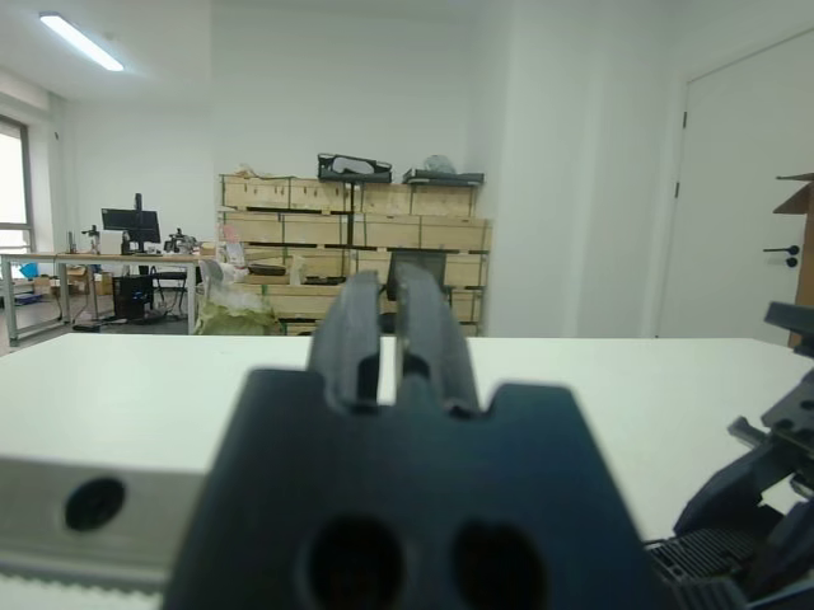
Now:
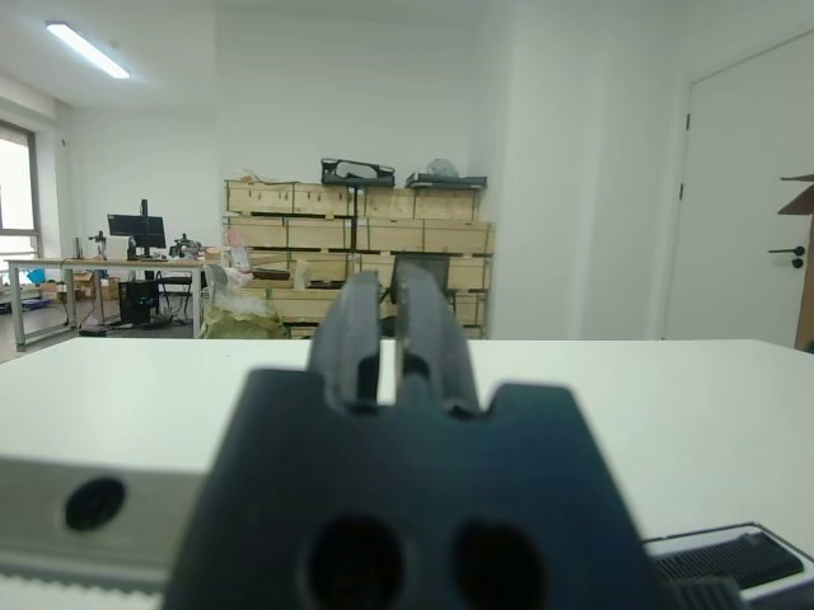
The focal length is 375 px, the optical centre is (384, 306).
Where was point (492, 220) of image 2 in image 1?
[489, 217]
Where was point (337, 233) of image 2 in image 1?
[334, 229]
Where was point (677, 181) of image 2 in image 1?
[672, 179]
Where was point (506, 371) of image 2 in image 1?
[504, 370]
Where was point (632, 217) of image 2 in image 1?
[628, 215]
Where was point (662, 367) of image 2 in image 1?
[659, 366]
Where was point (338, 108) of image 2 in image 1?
[335, 103]
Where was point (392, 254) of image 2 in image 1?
[388, 251]
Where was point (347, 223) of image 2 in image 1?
[344, 218]
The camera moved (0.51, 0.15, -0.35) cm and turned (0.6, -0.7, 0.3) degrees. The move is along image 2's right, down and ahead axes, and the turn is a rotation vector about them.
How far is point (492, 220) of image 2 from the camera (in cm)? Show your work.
In image 1: (489, 217)
Lens distortion: small
Corrected for the turn = (489, 217) rotated by (-0.6, 0.7, -0.3) degrees = (493, 220)
Shift in x = 493 - 492 = 1 px, too small to triangulate
Estimated depth: about 260.5 cm
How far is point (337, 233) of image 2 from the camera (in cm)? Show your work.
In image 1: (334, 229)
Lens distortion: small
Corrected for the turn = (334, 229) rotated by (-0.6, 0.7, -0.3) degrees = (338, 233)
Shift in x = 338 - 337 = 1 px, too small to triangulate
Estimated depth: about 277.8 cm
